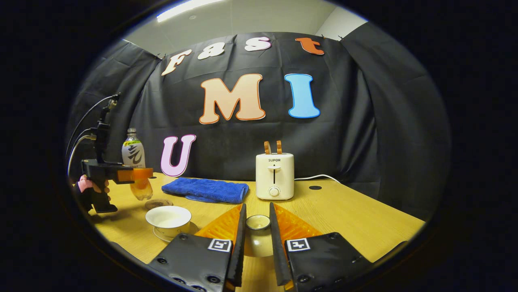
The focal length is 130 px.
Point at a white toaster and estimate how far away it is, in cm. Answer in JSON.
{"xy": [274, 164], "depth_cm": 42.5}
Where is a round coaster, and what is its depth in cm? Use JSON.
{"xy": [155, 203], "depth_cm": 29.5}
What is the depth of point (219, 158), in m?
0.751
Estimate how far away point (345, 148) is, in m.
0.602
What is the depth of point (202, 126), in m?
0.750
